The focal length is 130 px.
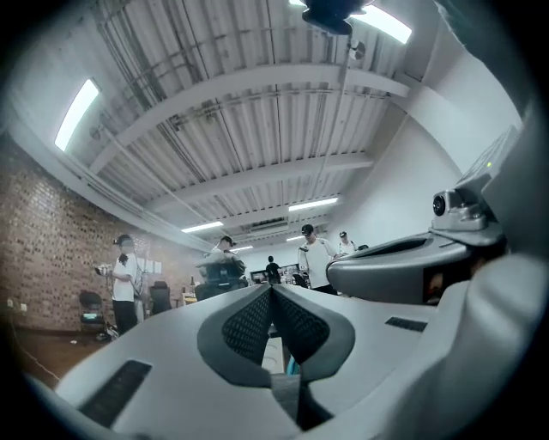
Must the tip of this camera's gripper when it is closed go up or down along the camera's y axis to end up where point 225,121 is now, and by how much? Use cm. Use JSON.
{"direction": "up", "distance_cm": 139.9}

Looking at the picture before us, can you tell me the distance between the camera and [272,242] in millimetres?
4604

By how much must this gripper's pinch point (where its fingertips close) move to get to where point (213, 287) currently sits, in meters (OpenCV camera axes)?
(-0.538, 0.595, 0.927)

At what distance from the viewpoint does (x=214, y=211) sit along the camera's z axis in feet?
12.083

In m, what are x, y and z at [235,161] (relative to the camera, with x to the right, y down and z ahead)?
(-0.660, -1.019, 2.230)

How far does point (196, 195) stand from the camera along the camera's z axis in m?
2.387

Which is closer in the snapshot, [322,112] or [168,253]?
[322,112]

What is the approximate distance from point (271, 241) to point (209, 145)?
142.37 inches

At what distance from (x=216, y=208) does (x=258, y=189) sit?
137.8cm

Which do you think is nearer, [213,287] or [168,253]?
[213,287]

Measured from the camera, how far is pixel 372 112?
1573 millimetres

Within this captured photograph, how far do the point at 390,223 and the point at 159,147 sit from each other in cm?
479.6

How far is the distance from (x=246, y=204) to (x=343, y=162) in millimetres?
2708

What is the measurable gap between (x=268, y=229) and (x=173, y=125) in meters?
3.880

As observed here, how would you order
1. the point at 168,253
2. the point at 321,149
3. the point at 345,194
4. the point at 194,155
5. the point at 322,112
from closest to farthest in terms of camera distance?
the point at 322,112 → the point at 194,155 → the point at 321,149 → the point at 168,253 → the point at 345,194

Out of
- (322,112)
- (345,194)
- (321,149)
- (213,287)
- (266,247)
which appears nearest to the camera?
(213,287)

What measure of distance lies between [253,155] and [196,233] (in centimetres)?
354.1

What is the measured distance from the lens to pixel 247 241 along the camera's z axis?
183.58 inches

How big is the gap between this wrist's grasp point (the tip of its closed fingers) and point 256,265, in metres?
4.624

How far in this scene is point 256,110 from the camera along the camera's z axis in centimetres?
148.8

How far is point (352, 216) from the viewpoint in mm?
3849

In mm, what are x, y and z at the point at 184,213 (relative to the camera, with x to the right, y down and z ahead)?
(-2490, -84, 3326)

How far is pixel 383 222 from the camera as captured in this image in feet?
8.554

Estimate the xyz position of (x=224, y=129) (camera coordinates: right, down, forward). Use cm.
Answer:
(-69.3, -128.6, 163.7)

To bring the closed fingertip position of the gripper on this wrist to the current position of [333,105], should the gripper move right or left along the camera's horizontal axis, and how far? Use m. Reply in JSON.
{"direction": "right", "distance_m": 0.935}

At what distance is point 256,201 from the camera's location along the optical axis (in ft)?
11.946

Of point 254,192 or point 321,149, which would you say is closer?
point 321,149
